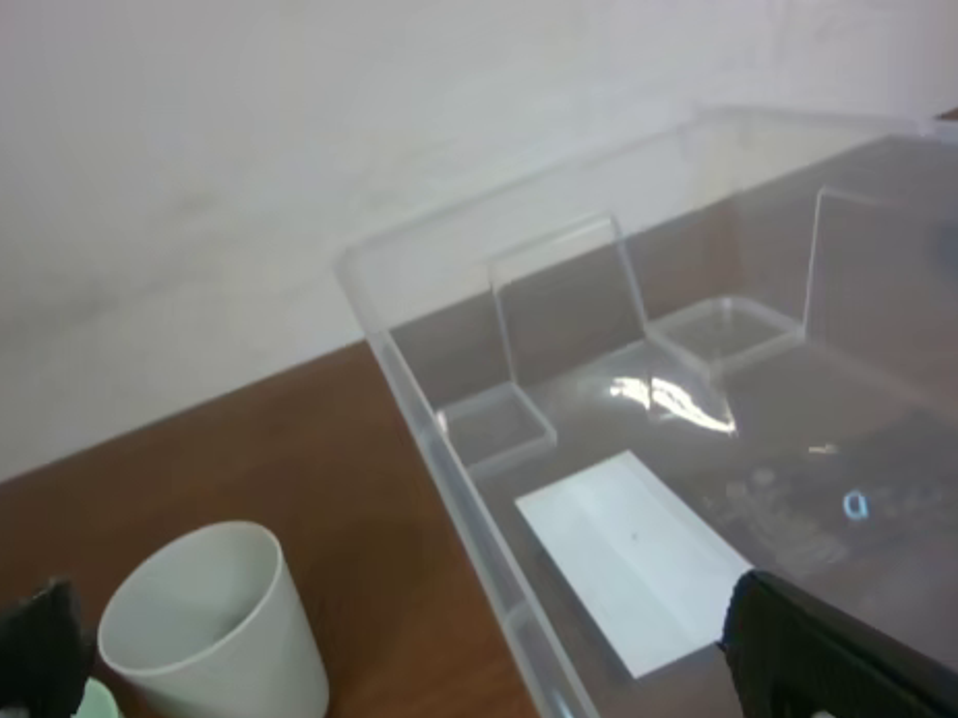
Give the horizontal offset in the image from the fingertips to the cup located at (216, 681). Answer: Left: 2.8 in
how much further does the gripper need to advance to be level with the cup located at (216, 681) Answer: ~3.9 in
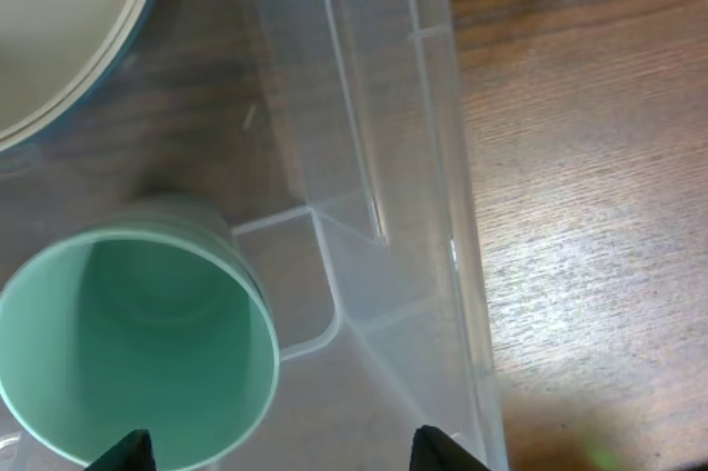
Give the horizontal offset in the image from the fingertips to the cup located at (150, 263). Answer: Left: 2.6 in
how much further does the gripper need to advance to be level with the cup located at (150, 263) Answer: ~5.7 in
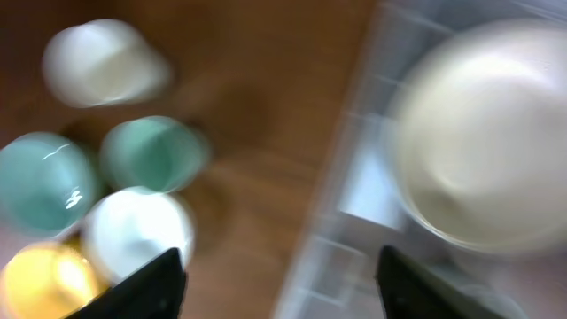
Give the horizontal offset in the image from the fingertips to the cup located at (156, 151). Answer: Left: 5.3 in
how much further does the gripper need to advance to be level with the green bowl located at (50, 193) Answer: ~9.9 in
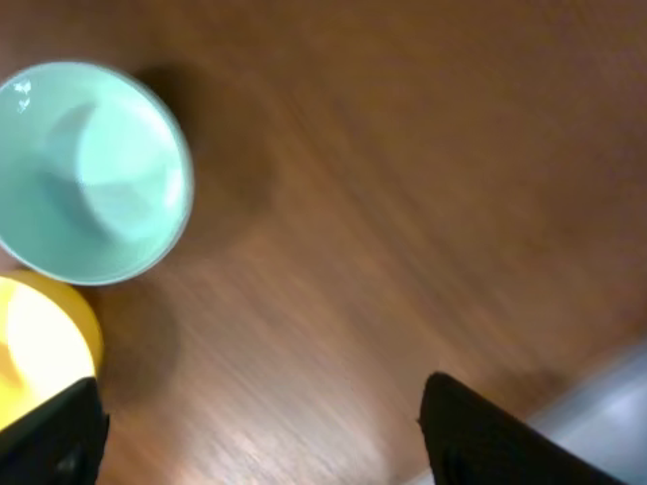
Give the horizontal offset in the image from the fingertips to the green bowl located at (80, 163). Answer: Left: 4.7 in
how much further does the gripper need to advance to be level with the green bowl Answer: ~8.0 in
